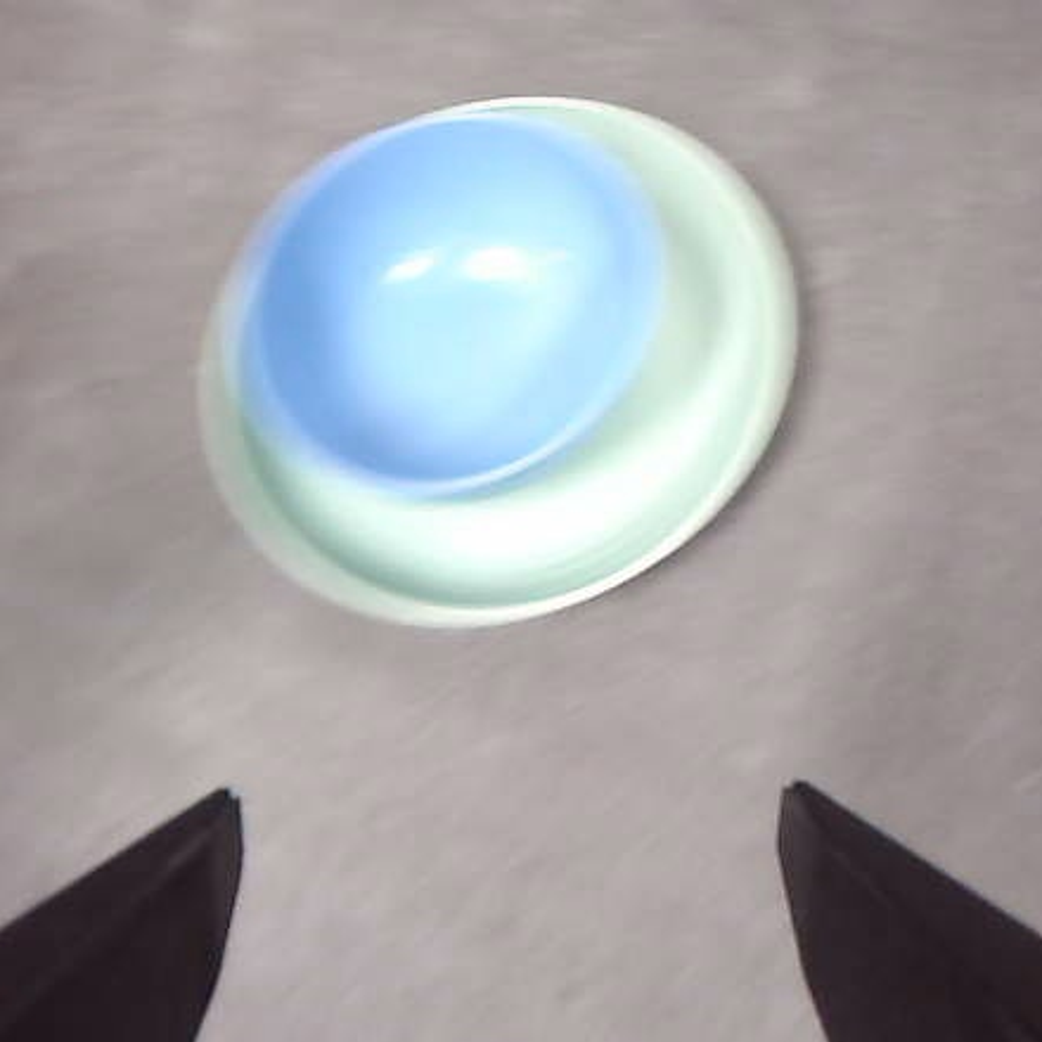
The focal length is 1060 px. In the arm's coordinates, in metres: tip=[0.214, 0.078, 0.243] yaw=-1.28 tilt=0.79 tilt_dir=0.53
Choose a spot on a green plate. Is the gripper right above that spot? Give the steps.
Green plate: pixel (541, 543)
Spot straight below the gripper: (672, 935)
Gap right in the image ~ -0.039 m
Gap up in the image ~ 0.128 m
Image right, in the arm's axes = (cos(yaw), sin(yaw)) = (cos(-1.28), sin(-1.28)) = (0.287, -0.958)
Image up, in the arm's axes = (-sin(yaw), cos(yaw)) = (0.958, 0.287)
Move = gap right * image right + gap up * image up = -0.039 * (0.287, -0.958) + 0.128 * (0.958, 0.287) = (0.111, 0.074) m
Target = tip + move = (0.214, 0.078) + (0.111, 0.074) = (0.325, 0.152) m
Length of the move = sqrt(0.111**2 + 0.074**2) = 0.133 m
Lined up (within 0.02 m)? 0.133 >= 0.02, so no
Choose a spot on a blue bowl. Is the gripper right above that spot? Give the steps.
Blue bowl: pixel (451, 297)
Spot straight below the gripper: (672, 935)
Gap right in the image ~ -0.073 m
Gap up in the image ~ 0.231 m
Image right, in the arm's axes = (cos(yaw), sin(yaw)) = (cos(-1.28), sin(-1.28)) = (0.287, -0.958)
Image up, in the arm's axes = (-sin(yaw), cos(yaw)) = (0.958, 0.287)
Move = gap right * image right + gap up * image up = -0.073 * (0.287, -0.958) + 0.231 * (0.958, 0.287) = (0.200, 0.136) m
Target = tip + move = (0.214, 0.078) + (0.200, 0.136) = (0.414, 0.214) m
Length of the move = sqrt(0.200**2 + 0.136**2) = 0.242 m
Lined up (within 0.02 m)? 0.242 >= 0.02, so no
